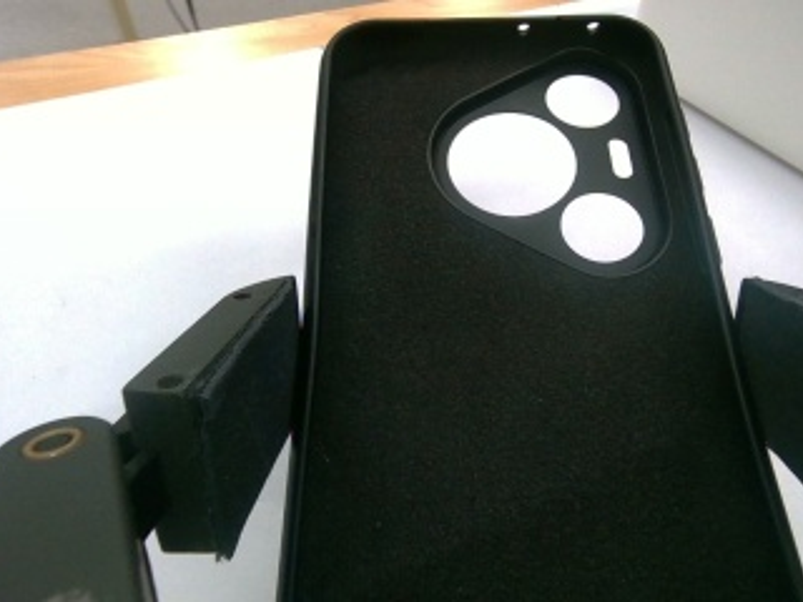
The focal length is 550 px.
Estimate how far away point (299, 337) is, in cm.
9.0
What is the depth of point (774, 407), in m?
0.082
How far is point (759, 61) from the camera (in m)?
0.285
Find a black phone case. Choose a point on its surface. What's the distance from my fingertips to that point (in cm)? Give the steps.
Where the fingertips would meet: pixel (508, 311), depth ≈ 11.2 cm
Black phone case: pixel (530, 465), depth ≈ 8.0 cm
Ahead = object depth − fingertip depth = 8.0 − 11.2 = -3.2 cm
Right of the fingertips ≈ 0.1 cm
Down from the fingertips ≈ 2.2 cm
Distance = √(ahead² + right² + down²) = √((-3.2)² + 0.1² + 2.2²) = 3.9 cm
